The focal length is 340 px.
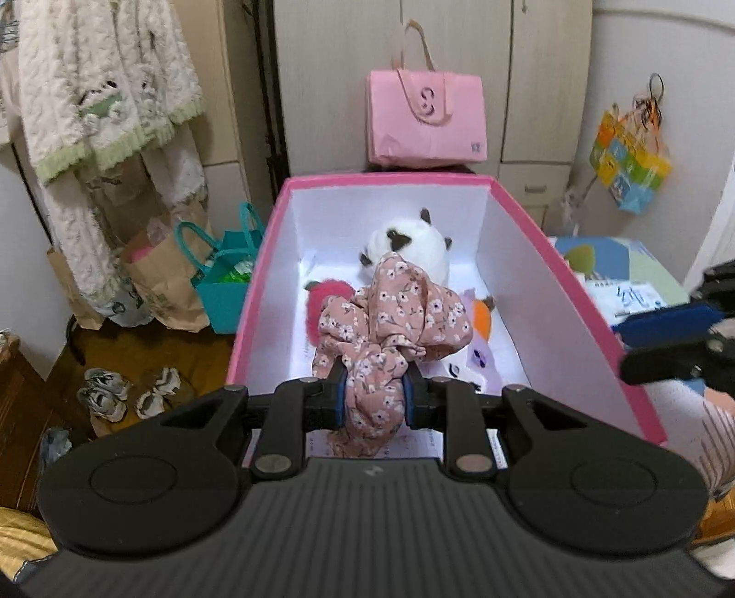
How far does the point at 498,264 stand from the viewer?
1.026ft

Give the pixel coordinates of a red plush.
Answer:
(329,297)

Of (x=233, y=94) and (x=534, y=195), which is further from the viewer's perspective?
(x=534, y=195)

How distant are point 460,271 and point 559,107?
0.999 meters

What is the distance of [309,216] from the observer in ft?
1.072

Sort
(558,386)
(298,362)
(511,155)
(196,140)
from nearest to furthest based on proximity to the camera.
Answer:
(558,386) < (298,362) < (196,140) < (511,155)

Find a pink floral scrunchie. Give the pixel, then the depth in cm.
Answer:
[395, 318], 13.8 cm

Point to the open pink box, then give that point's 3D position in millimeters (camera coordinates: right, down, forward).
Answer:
(391,180), at (18, -97, 310)

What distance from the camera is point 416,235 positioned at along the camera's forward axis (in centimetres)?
29.9

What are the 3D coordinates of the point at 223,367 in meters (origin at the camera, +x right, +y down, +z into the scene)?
(-0.489, 0.277, 1.042)

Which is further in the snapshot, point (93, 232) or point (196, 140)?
point (196, 140)

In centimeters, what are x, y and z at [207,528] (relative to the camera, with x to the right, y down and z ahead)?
(-2.6, 3.9, 4.0)

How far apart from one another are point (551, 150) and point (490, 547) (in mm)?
1306

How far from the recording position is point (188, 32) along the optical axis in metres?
0.702

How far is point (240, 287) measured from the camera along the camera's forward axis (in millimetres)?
819

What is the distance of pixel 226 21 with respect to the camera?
29.15 inches

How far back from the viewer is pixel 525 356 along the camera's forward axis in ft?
0.862

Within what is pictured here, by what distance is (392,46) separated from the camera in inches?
30.52

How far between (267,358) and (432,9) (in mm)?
980

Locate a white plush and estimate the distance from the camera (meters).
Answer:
(414, 249), 0.296 meters

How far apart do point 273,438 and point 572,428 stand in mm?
73

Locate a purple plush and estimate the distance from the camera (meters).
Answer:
(478,354), 0.232 meters
